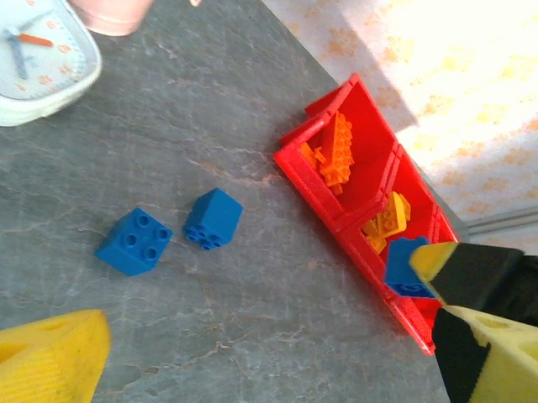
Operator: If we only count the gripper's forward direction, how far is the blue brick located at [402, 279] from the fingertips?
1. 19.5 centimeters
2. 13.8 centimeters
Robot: 2. 13.8 centimeters
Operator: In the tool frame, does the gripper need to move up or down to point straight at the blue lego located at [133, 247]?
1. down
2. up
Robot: 1. down
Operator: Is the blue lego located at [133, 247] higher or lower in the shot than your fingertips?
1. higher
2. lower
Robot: 1. higher
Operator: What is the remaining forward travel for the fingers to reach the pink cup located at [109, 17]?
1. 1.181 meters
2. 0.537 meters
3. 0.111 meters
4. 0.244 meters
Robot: 4. 0.244 meters
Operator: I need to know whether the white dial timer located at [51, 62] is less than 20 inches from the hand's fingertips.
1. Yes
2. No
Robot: 1. Yes
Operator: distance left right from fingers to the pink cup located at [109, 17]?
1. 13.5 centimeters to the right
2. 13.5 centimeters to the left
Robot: 2. 13.5 centimeters to the left
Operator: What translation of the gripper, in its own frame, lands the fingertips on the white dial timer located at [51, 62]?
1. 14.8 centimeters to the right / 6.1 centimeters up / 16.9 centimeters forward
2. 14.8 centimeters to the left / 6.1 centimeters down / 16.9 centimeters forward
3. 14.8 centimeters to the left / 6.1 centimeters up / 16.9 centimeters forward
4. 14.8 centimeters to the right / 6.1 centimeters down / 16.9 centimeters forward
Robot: 3. 14.8 centimeters to the left / 6.1 centimeters up / 16.9 centimeters forward
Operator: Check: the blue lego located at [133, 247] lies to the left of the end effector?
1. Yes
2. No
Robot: 1. Yes
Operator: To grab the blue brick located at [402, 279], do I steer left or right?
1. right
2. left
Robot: 1. right
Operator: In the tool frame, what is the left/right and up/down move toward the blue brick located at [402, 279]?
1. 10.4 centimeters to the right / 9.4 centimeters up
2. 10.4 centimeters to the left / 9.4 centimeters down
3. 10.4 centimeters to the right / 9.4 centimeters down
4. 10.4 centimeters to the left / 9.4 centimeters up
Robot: 3. 10.4 centimeters to the right / 9.4 centimeters down
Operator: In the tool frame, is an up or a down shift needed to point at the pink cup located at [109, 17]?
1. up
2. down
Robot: 1. up
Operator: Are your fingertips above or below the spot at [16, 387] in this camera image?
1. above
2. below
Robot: 1. above
